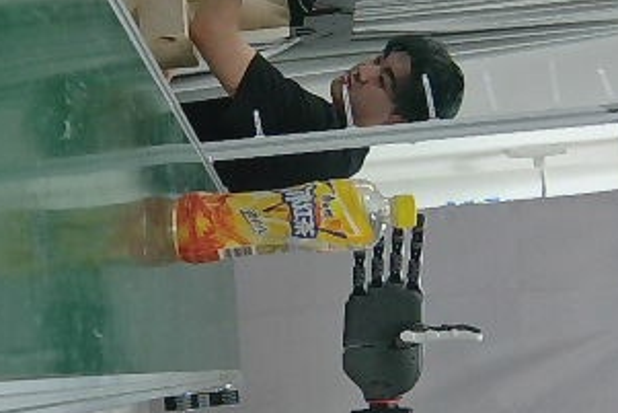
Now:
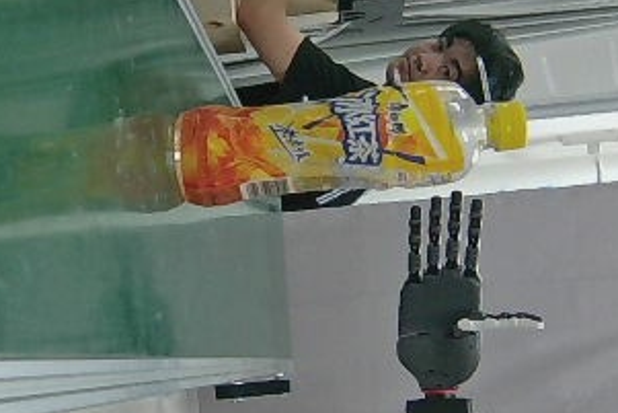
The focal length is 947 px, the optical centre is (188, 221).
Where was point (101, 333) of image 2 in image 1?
[39, 354]
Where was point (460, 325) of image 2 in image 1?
[403, 337]
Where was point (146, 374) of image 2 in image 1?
[86, 391]
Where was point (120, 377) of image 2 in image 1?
[58, 394]
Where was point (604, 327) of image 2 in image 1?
[543, 338]
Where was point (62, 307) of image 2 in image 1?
out of view
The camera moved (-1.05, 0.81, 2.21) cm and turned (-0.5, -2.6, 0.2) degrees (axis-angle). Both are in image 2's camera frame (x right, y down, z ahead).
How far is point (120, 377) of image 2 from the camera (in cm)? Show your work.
Same point in image 1: (58, 394)
Lens distortion: small
With the camera's turn undone = (58, 394) rotated by (0.5, 2.6, -0.2) degrees = (102, 385)
Disparity in x = 102 - 120 = -18 px
Pixels from centre = 102 - 188 = -86 px
Depth = (focal length * move right - pixels from centre * move ahead) / disparity = (947 * (-1.05) - (-86) * 2.21) / (-18) = (-994.35 - (-190.06)) / (-18) = -804.29 / (-18) = 44.7 cm
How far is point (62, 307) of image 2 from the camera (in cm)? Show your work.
Same point in image 1: out of view, so can't triangulate
Depth by eye ≈ 35.4 cm
